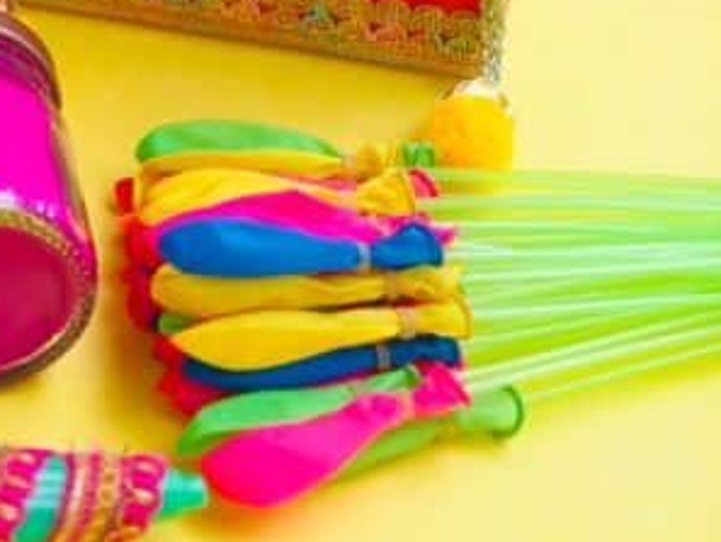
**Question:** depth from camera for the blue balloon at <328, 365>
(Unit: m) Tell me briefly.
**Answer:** Roughly 0.717 m.

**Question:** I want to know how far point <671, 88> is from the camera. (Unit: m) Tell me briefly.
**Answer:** 0.806 m, roughly.

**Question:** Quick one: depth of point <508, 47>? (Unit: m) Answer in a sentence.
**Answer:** The depth is 0.820 m.

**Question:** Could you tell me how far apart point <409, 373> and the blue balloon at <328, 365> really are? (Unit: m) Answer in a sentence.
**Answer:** I'd say 0.015 m.

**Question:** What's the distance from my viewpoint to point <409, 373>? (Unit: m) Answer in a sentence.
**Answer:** It's 0.718 m away.

